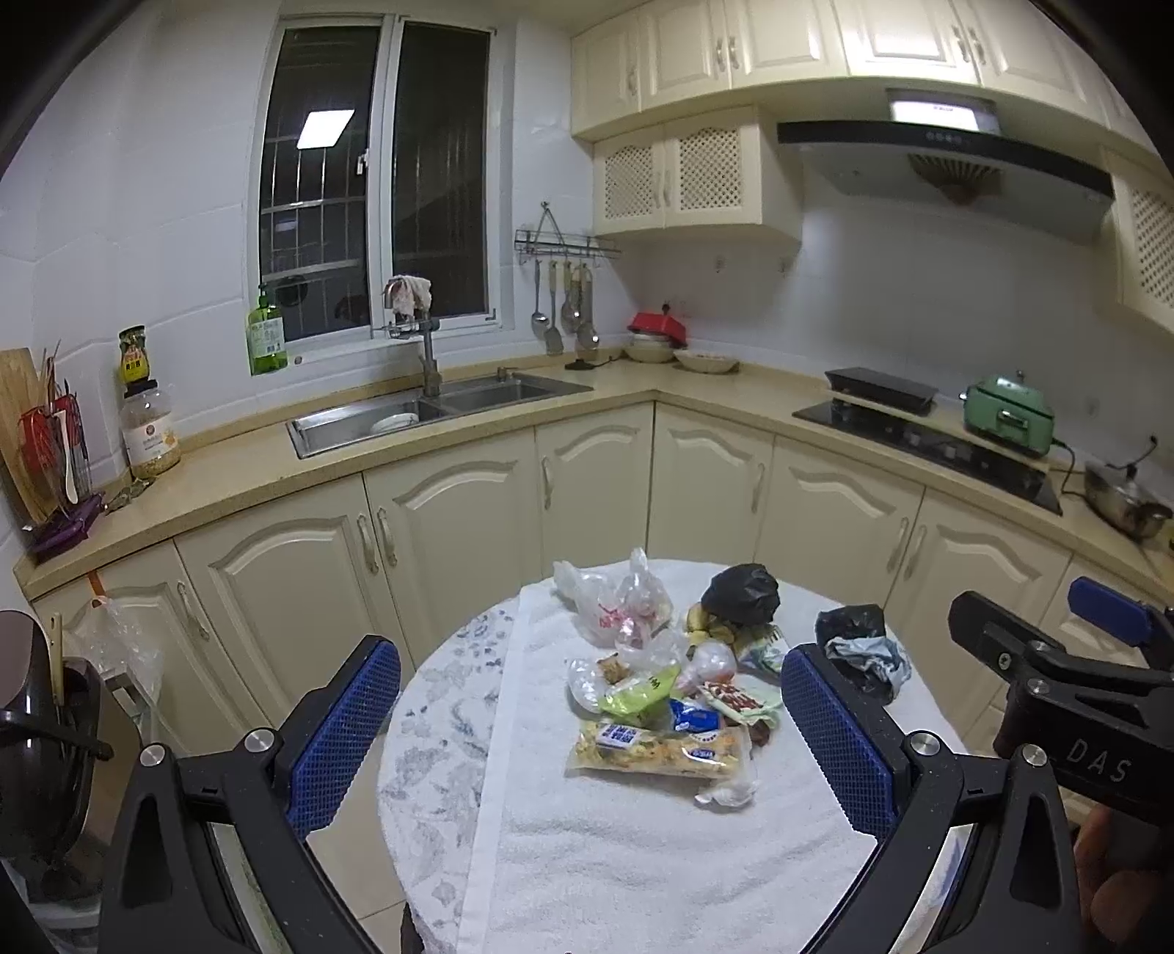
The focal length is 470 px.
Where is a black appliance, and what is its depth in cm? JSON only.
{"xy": [862, 382], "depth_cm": 89.3}
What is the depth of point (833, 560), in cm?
97.8
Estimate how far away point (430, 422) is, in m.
0.937
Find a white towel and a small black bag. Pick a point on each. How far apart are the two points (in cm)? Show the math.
White towel: pixel (585, 862), depth ~ 25.4 cm
Small black bag: pixel (743, 594), depth ~ 43.1 cm
Gap across the image ~ 21.9 cm
Depth gap = 43.1 - 25.4 = 17.7 cm
Total distance = sqrt(gap across the image**2 + depth gap**2) = sqrt(21.9**2 + 17.7**2) = 28.2 cm
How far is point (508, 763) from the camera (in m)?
0.334
